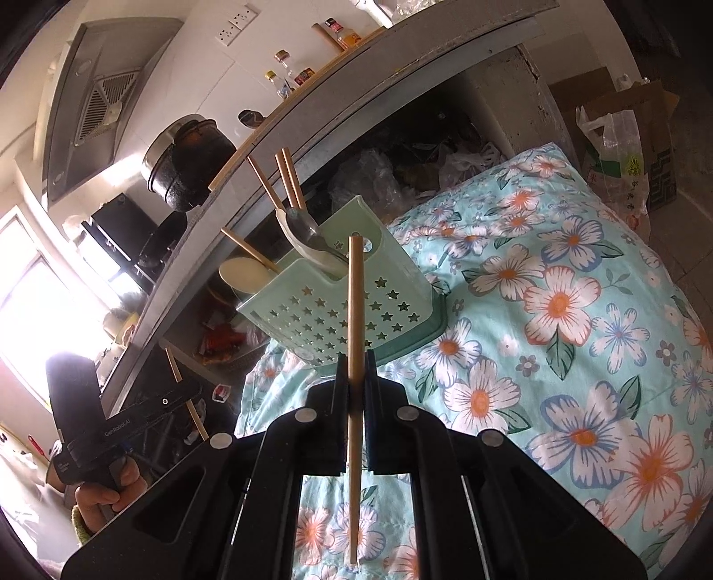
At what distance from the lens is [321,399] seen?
9.1 centimetres

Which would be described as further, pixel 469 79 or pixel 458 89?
pixel 458 89

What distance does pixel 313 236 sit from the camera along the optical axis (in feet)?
0.80

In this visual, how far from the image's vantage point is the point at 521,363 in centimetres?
17.1

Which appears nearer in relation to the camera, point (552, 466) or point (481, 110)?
point (552, 466)

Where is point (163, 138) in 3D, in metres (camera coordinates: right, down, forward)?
(-0.510, -0.419, 0.515)

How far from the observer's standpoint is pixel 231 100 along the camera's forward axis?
0.77 m

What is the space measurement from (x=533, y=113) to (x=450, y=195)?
227mm

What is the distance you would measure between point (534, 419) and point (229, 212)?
21.55 inches

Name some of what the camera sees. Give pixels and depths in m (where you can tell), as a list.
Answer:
- cardboard box [656,122]
- holder [338,312]: 0.250 m

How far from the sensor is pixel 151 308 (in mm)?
743

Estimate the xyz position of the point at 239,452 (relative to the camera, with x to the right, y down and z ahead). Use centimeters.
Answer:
(-3.3, 4.6, 6.6)

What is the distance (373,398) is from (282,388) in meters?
0.31

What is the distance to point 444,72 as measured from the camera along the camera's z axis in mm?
300

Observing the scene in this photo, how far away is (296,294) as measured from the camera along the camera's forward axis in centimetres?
24.2

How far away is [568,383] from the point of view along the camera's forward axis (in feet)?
0.44

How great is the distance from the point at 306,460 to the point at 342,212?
0.22 meters

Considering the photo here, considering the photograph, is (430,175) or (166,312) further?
(166,312)
